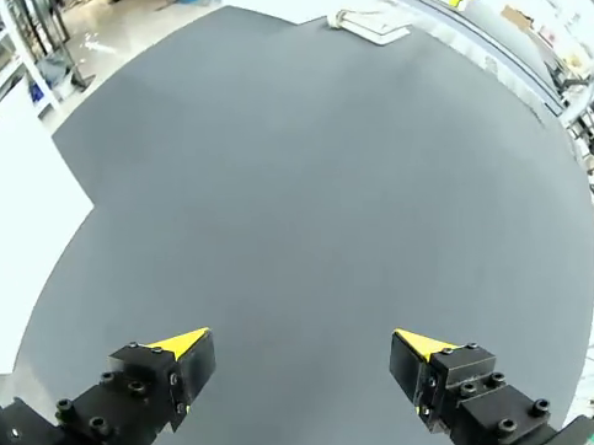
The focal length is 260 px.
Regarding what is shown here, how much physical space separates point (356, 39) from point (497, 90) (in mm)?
444

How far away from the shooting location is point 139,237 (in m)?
0.289

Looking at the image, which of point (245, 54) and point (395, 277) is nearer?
point (395, 277)

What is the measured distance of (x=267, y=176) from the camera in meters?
0.332

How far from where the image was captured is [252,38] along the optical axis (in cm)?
46.8

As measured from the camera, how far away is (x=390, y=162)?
357 mm

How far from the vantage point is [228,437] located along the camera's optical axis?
0.210 metres

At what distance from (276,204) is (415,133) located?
267 mm

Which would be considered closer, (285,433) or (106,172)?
(285,433)

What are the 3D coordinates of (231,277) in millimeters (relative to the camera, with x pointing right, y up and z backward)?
(-73, -61, -282)

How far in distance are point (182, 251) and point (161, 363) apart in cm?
24.5

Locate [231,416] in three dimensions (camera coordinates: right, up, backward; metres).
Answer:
(-0.074, -0.210, -0.221)

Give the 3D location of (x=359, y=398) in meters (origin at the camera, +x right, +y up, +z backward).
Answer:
(0.071, -0.197, -0.238)

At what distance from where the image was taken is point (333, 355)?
256 mm

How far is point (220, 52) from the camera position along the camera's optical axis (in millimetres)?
441

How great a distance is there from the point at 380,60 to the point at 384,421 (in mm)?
638

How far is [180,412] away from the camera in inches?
2.55

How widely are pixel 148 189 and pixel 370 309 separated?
325 mm

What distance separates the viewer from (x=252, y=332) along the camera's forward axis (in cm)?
26.0

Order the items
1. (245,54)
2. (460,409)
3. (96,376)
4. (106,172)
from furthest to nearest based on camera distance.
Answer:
(245,54) > (106,172) > (96,376) > (460,409)

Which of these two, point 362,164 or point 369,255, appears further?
point 362,164

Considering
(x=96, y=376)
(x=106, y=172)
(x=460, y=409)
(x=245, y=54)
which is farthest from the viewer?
(x=245, y=54)

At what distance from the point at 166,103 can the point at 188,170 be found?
16.3 cm
